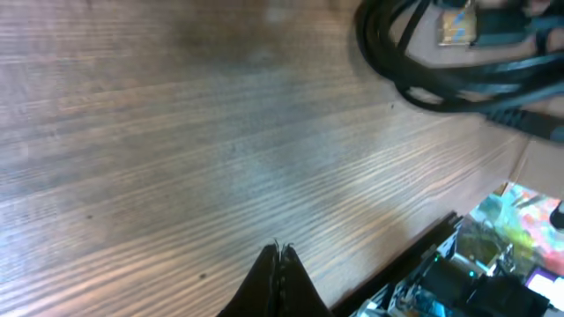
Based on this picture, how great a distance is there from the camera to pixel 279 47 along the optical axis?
0.15 m

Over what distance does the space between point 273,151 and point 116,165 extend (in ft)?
0.28

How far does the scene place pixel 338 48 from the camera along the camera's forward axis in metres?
0.18

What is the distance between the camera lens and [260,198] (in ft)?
0.62

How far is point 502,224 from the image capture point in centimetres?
217.3

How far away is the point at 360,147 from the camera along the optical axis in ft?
0.79

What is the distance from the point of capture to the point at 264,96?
0.517 ft

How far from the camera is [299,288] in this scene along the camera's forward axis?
6.5cm

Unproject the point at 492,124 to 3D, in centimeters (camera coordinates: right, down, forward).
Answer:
(33.9, -5.6, 45.8)

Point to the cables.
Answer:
[441, 71]

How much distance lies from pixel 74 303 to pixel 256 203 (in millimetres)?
107

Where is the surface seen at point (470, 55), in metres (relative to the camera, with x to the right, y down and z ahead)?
(0.198, -0.110, 0.299)

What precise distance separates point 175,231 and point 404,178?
0.849 ft

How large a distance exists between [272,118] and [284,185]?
53mm

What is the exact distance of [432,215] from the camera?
1.514 ft

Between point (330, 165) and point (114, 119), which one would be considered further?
point (330, 165)

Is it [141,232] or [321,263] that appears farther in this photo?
[321,263]

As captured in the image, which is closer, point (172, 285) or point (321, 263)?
point (172, 285)
